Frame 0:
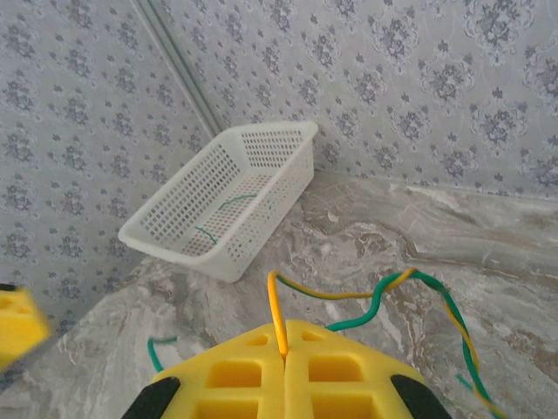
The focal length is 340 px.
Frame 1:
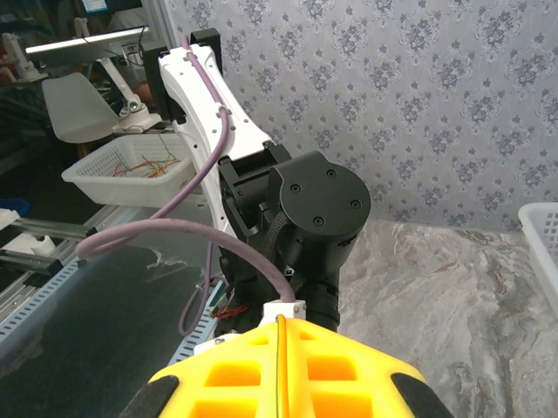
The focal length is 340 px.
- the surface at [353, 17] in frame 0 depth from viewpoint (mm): 449
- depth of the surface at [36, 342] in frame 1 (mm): 600
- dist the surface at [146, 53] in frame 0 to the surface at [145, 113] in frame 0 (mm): 122
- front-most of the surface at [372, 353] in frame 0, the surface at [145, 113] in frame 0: surface at [372, 353] in frame 0
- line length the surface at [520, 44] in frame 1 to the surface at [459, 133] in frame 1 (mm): 165
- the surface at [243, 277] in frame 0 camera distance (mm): 552
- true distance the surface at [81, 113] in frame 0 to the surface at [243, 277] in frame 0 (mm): 438
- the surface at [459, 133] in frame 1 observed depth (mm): 638
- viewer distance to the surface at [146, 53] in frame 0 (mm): 704
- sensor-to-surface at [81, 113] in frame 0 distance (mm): 637
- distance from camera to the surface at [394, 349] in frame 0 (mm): 374
